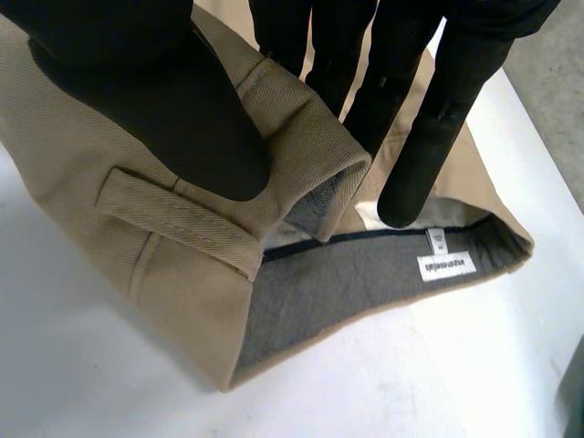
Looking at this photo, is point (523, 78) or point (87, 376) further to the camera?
point (523, 78)

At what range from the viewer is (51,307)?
0.120 metres

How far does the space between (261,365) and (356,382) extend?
57 mm

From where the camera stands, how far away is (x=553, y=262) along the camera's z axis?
40.9 cm

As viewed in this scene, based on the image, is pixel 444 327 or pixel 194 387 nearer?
pixel 194 387

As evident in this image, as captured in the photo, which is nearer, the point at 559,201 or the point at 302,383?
the point at 302,383

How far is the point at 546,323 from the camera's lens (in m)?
0.336

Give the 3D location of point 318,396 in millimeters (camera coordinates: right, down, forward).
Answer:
(14, 84, 166)

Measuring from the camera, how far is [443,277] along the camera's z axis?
25.1 centimetres

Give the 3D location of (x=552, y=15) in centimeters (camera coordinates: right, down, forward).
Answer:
(41.8, -31.7, 56.5)

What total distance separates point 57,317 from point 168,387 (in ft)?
0.150

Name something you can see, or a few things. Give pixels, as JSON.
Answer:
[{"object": "waistband", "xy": [305, 141]}]

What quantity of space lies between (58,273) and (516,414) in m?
0.299

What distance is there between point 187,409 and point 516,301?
0.989ft

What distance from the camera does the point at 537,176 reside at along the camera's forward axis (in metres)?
0.504

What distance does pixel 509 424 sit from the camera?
24.4 cm

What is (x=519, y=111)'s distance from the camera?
0.582 metres

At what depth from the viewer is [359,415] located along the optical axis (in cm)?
17.6
